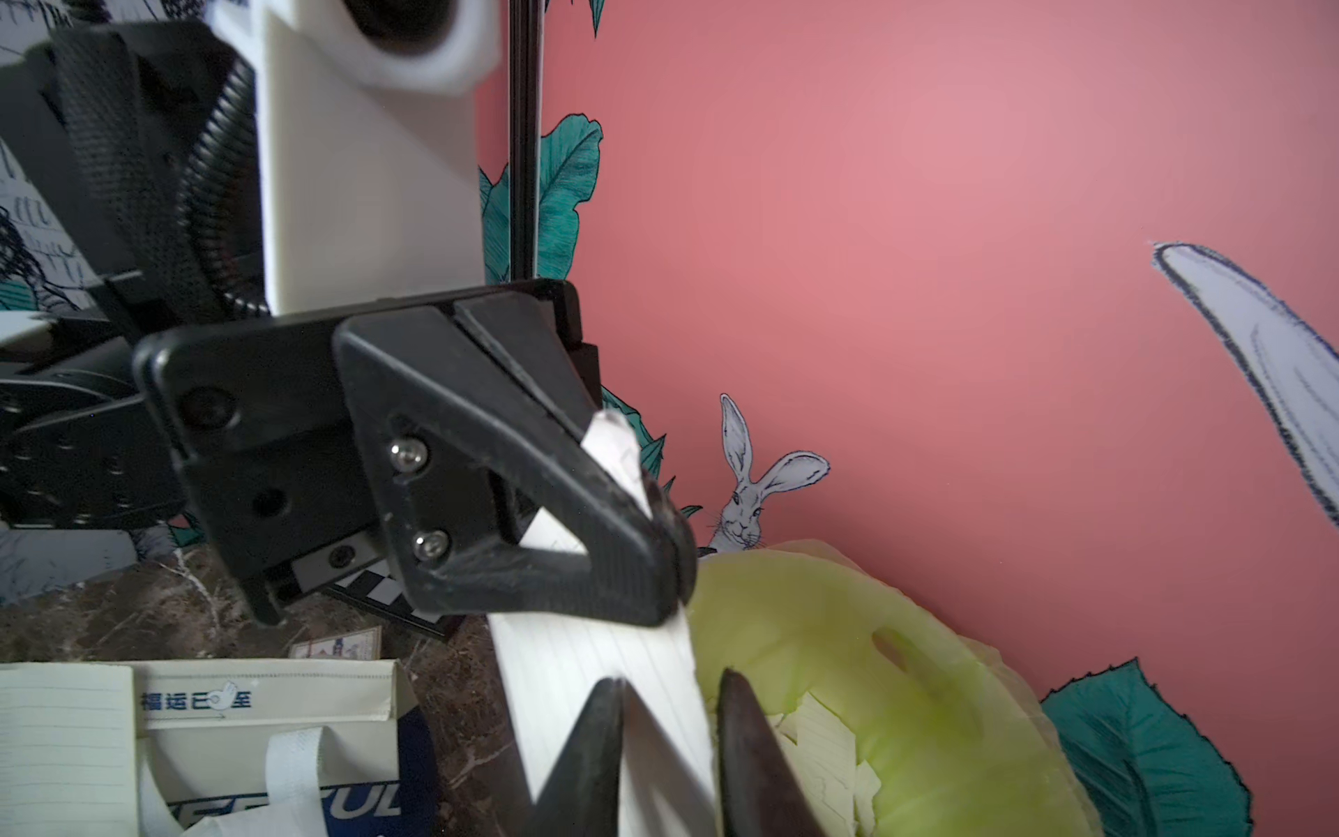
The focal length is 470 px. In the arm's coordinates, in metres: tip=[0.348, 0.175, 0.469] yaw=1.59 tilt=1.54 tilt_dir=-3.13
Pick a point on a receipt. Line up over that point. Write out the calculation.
Receipt: pixel (579, 674)
Going straight down, the gripper lands at: (666, 697)
Error right in the image ≈ -0.018 m
Error up in the image ≈ 0.007 m
Image right, in the arm's axes = (cos(yaw), sin(yaw)) = (cos(1.59), sin(1.59)) = (-0.019, 1.000)
Image up, in the arm's axes = (-sin(yaw), cos(yaw)) = (-1.000, -0.019)
Move = error right × image right + error up × image up = -0.018 × (-0.019, 1.000) + 0.007 × (-1.000, -0.019) = (-0.007, -0.018) m
Target = tip + move = (0.348, 0.175) + (-0.007, -0.018) = (0.341, 0.157) m
Length of the move = √((-0.007)² + (-0.018)²) = 0.019 m
Lined up before the move (within 0.02 m)? 0.019 < 0.02, so yes
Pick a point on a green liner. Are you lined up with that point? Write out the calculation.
Green liner: pixel (869, 653)
Going straight down, the gripper lands at: (666, 697)
Error right in the image ≈ 0.208 m
Error up in the image ≈ 0.196 m
Image right, in the arm's axes = (cos(yaw), sin(yaw)) = (cos(1.59), sin(1.59)) = (-0.019, 1.000)
Image up, in the arm's axes = (-sin(yaw), cos(yaw)) = (-1.000, -0.019)
Move = error right × image right + error up × image up = 0.208 × (-0.019, 1.000) + 0.196 × (-1.000, -0.019) = (-0.200, 0.204) m
Target = tip + move = (0.348, 0.175) + (-0.200, 0.204) = (0.148, 0.379) m
Length of the move = √((-0.200)² + 0.204²) = 0.286 m
Lined up (within 0.02 m)? 0.286 ≥ 0.02, so no
